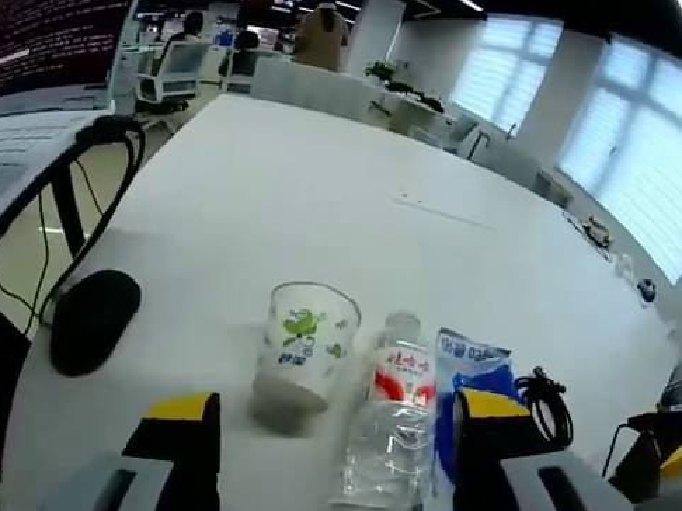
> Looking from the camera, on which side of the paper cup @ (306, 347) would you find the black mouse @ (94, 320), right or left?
left
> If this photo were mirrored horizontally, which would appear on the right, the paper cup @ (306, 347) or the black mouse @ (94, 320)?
the black mouse
